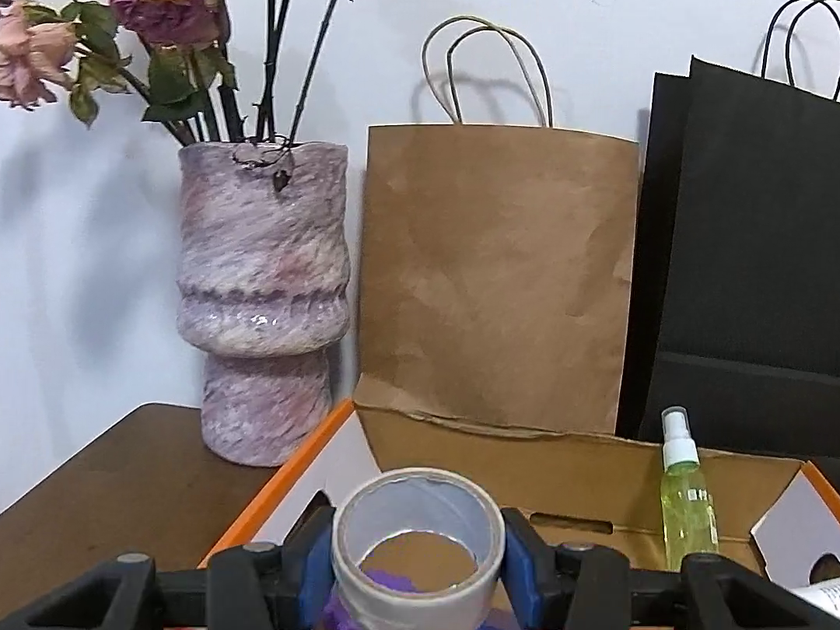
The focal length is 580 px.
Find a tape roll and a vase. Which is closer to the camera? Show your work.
Tape roll: at (408, 500), depth ~ 15.1 cm
Vase: at (266, 258), depth ~ 36.8 cm
Comparison: 15.1 < 36.8
Answer: tape roll
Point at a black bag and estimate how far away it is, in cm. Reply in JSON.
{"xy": [797, 219], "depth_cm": 32.5}
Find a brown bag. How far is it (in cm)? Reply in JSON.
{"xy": [499, 237], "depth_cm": 40.4}
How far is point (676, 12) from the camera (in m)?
0.376
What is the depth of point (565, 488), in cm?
38.3
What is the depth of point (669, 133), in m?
0.353
